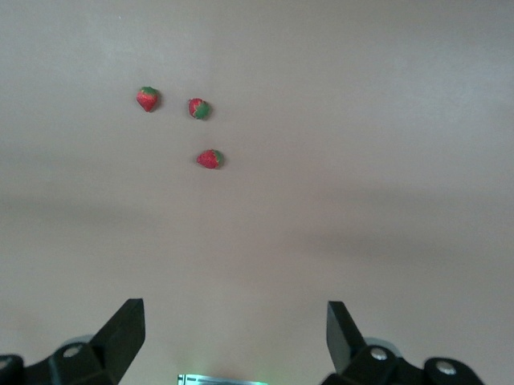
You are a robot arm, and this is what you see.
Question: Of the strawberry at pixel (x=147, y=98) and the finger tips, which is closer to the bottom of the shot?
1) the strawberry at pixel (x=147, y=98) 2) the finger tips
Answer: 2) the finger tips

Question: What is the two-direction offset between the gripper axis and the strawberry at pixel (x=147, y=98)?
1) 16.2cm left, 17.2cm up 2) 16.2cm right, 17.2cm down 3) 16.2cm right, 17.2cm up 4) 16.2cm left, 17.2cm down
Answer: 1) 16.2cm left, 17.2cm up

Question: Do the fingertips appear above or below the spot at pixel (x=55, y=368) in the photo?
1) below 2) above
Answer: 2) above

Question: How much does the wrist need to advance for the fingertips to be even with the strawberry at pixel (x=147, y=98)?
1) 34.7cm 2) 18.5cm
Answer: 1) 34.7cm

